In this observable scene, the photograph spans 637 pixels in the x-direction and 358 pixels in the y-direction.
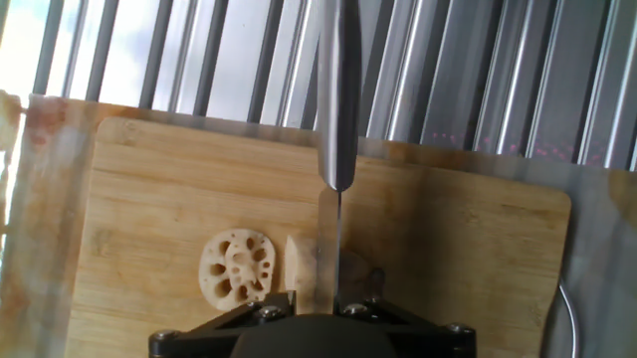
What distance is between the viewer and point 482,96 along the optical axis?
0.333 meters

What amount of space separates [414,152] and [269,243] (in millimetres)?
124

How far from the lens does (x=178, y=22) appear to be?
33.5 cm

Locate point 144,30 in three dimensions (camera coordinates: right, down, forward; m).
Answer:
(-0.131, -0.107, 0.335)

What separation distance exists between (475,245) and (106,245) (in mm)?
258

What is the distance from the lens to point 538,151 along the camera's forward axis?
0.333 m

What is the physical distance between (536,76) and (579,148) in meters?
0.062

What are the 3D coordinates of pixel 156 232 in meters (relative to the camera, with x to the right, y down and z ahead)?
(-0.116, 0.040, 0.317)

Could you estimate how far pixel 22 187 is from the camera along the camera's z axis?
1.099 feet

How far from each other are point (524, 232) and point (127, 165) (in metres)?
0.281

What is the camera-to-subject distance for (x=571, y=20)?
13.06 inches

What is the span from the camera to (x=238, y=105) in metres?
0.335

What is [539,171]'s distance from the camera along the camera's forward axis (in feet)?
1.085

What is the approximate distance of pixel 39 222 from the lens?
33.5 cm

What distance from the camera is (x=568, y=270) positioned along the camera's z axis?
0.329 meters

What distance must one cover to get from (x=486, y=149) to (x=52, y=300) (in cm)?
34.1

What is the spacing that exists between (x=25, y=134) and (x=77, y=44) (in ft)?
0.254

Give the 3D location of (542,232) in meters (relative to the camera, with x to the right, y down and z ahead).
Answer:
(0.154, 0.040, 0.314)
